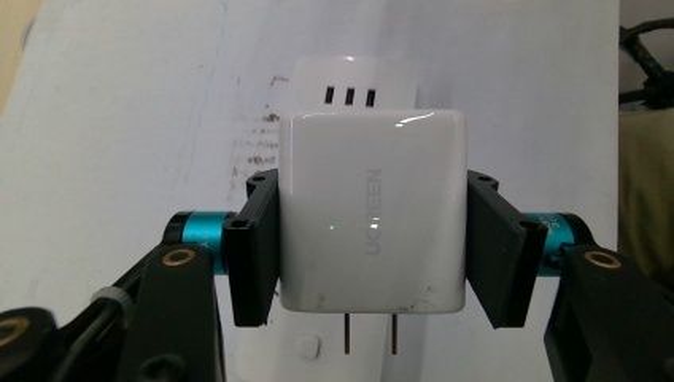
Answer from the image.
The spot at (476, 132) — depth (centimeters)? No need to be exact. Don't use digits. twenty-four centimetres
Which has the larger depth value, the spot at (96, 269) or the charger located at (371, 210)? the spot at (96, 269)
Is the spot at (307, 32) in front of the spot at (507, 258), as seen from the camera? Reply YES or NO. NO
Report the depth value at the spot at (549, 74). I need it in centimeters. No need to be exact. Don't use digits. twenty-five centimetres
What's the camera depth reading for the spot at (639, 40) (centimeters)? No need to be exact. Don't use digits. one hundred one centimetres
